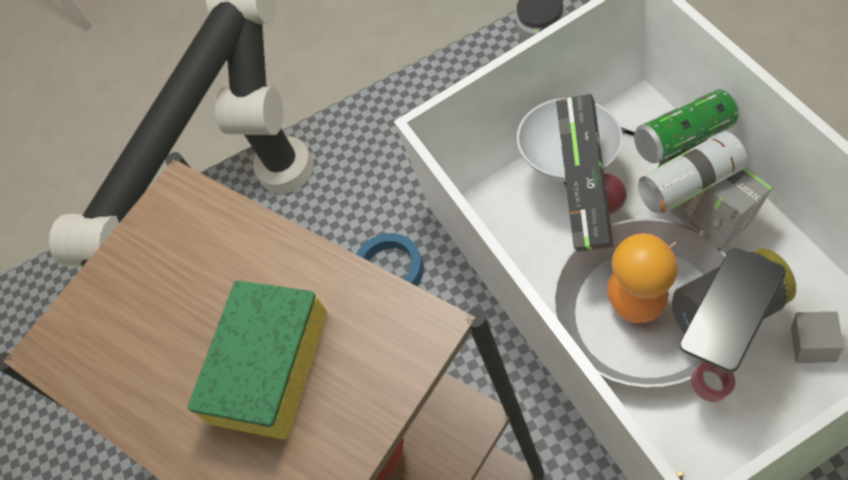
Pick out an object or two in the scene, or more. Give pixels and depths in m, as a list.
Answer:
- box (584, 173): 1.138 m

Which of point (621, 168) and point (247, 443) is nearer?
point (247, 443)

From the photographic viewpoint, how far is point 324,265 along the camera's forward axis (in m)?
0.77

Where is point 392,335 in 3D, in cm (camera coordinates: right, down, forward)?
(-2.6, 7.7, 72.5)

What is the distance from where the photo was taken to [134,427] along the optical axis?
73.5 cm

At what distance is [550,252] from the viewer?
1.27 metres

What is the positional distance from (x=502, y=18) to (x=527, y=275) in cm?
49.0

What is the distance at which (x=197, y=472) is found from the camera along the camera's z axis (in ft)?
2.31

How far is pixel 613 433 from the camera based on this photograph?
100.1 centimetres

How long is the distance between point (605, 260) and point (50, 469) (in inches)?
33.10

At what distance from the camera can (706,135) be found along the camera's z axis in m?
1.14

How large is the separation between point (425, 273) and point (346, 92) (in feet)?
3.91

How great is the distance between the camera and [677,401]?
112.9 cm

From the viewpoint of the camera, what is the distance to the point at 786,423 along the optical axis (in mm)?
1088

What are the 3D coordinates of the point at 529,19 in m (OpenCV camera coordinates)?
(0.154, -0.322, 1.306)

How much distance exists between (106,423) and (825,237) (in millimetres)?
898

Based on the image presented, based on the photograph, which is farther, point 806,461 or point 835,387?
point 835,387

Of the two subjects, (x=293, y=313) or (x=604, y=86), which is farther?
(x=604, y=86)
